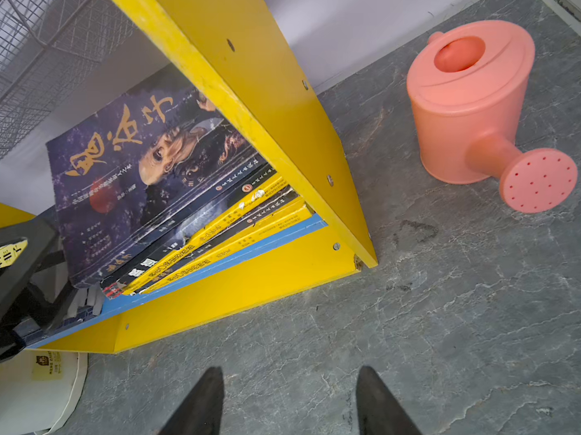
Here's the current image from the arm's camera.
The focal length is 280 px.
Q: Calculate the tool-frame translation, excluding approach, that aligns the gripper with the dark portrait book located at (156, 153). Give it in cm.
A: 11.0 centimetres to the left; 3.1 centimetres up
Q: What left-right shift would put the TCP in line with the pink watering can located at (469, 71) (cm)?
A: 15.6 centimetres to the right
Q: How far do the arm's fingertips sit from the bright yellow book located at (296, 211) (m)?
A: 0.147 metres
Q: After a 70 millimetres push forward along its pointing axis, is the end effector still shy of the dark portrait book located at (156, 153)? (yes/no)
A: yes
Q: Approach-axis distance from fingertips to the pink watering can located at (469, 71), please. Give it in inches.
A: 7.9 inches
